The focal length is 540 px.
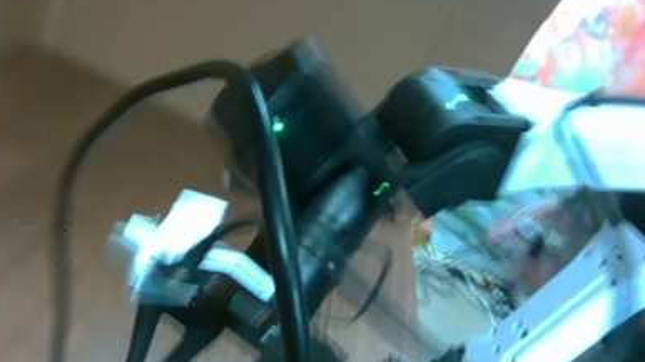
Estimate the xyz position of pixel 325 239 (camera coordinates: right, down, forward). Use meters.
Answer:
(0.001, 0.034, 0.315)

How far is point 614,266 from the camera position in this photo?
1.469 ft

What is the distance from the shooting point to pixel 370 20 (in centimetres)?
91.7

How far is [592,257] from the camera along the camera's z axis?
466 mm

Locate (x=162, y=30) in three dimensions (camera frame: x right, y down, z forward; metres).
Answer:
(-0.288, -0.271, 0.962)

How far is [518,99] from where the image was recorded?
1.110 feet

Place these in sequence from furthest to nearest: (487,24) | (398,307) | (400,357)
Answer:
(487,24) > (398,307) > (400,357)

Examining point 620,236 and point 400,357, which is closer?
point 620,236

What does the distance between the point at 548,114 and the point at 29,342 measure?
1.638ft

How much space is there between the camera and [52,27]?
0.978 meters

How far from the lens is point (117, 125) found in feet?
2.915

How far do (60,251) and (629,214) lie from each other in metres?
0.586

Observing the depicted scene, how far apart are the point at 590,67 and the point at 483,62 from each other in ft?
5.930

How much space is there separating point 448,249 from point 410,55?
201.3cm

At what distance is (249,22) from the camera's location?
3.082ft

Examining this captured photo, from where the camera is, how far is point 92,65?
1.004 m

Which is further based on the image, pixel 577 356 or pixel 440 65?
pixel 440 65

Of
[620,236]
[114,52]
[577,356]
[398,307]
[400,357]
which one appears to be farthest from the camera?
[114,52]

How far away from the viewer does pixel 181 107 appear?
3.354 ft

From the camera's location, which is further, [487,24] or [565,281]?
[487,24]

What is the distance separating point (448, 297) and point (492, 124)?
7.708 feet

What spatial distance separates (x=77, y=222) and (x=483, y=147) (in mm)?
545

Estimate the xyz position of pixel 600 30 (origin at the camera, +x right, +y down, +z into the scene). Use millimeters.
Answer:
(1216, -659, 2387)
